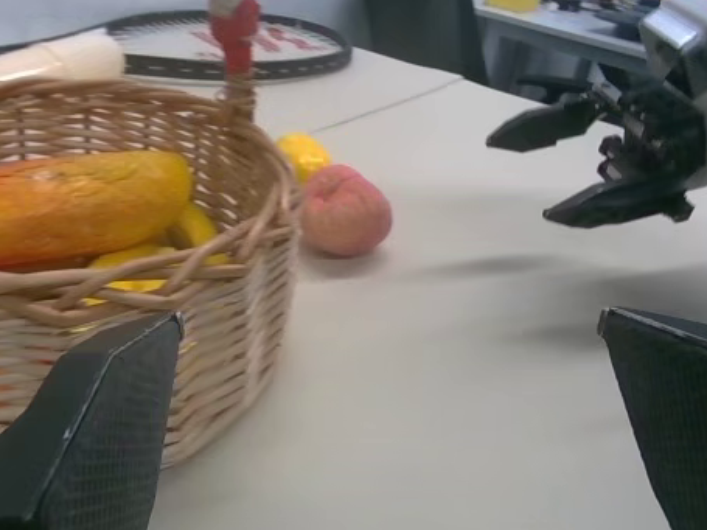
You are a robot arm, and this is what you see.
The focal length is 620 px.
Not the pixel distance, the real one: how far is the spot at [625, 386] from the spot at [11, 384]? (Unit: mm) 180 mm.
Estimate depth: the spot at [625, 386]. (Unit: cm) 9.5 cm.
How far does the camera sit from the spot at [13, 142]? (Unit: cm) 31.3 cm.
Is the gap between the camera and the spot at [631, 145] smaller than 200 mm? No.
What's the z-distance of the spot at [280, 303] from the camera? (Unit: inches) 10.7 in.
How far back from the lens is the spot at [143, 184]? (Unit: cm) 27.7 cm.
